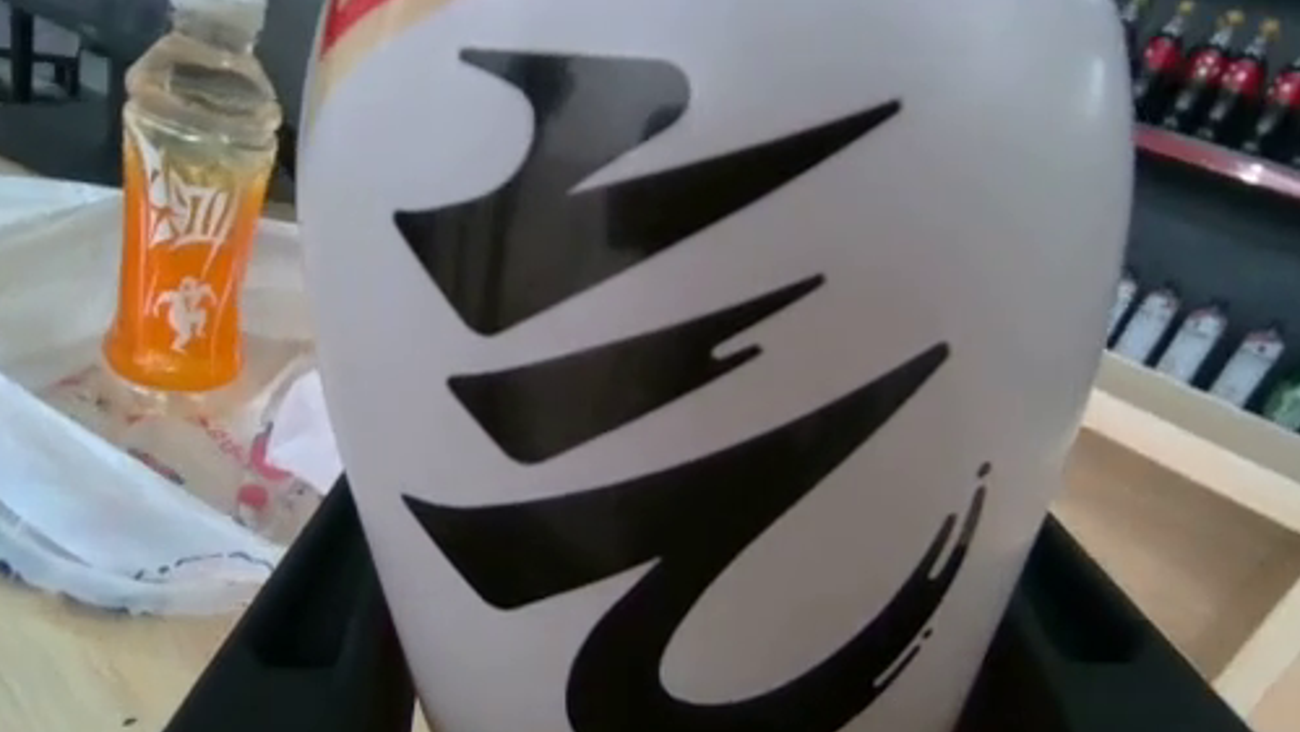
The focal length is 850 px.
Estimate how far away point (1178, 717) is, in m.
0.07
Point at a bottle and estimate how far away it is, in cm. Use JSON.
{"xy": [715, 420], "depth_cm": 6.0}
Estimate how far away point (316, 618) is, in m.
0.09
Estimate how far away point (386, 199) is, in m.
0.06
